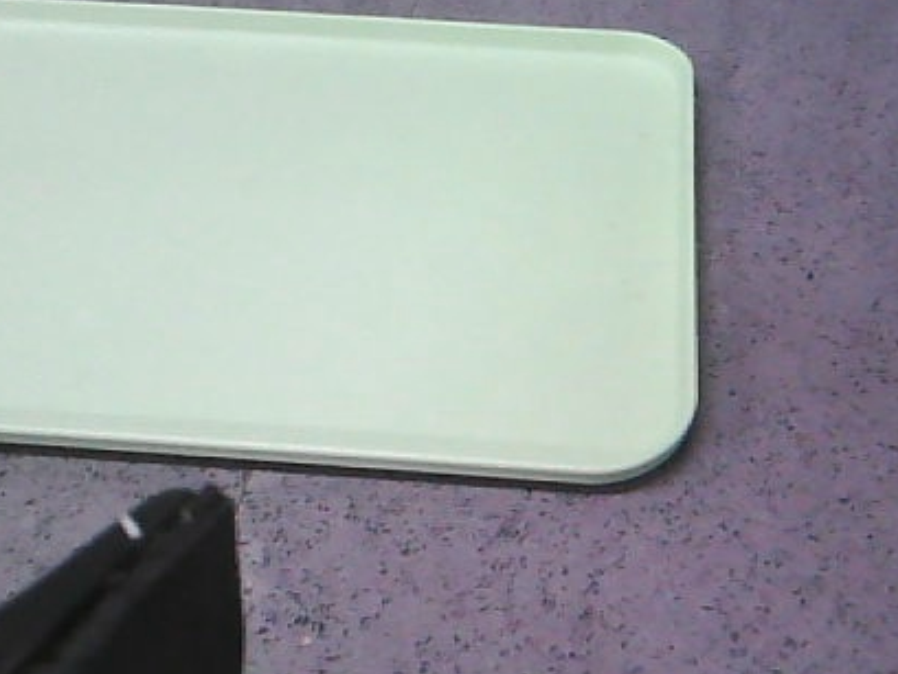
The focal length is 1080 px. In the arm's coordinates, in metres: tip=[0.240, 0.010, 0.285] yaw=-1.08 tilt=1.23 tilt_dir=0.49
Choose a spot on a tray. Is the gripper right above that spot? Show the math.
Tray: pixel (244, 233)
Going straight down, the gripper lands: below the picture
Gap right in the picture ≈ -0.129 m
Gap up in the picture ≈ 0.261 m
Picture right, in the arm's axes = (cos(yaw), sin(yaw)) = (cos(-1.08), sin(-1.08)) = (0.471, -0.882)
Picture up, in the arm's axes = (-sin(yaw), cos(yaw)) = (0.882, 0.471)
Move = gap right × picture right + gap up × picture up = -0.129 × (0.471, -0.882) + 0.261 × (0.882, 0.471) = (0.169, 0.237) m
Target = tip + move = (0.240, 0.010) + (0.169, 0.237) = (0.409, 0.247) m
Length of the move = √(0.169² + 0.237²) = 0.291 m
Lined up (within 0.02 m)? 0.291 ≥ 0.02, so no
